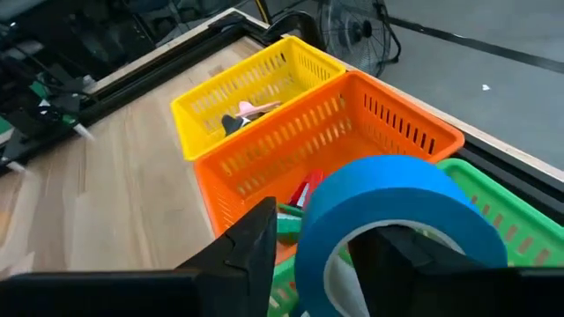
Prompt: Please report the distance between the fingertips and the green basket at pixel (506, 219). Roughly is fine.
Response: The fingertips are 4 inches from the green basket at pixel (506, 219).

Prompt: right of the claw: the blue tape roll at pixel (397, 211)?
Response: yep

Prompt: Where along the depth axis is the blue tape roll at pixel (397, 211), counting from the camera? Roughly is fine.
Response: I'd say 3 inches.

